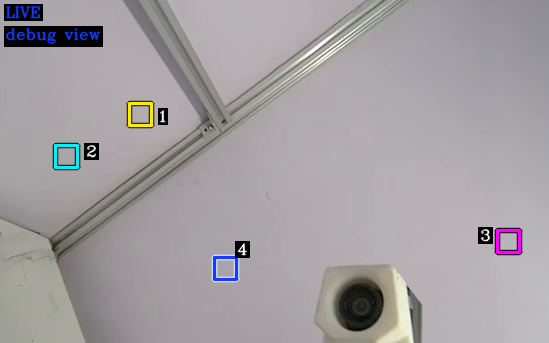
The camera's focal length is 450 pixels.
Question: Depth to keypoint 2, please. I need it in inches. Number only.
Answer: 27.6

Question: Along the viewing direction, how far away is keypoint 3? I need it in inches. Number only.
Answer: 27.5

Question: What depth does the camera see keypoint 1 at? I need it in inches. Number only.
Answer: 28.8

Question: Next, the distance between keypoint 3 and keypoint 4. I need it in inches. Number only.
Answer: 16.8

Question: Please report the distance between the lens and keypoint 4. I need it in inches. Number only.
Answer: 30.2

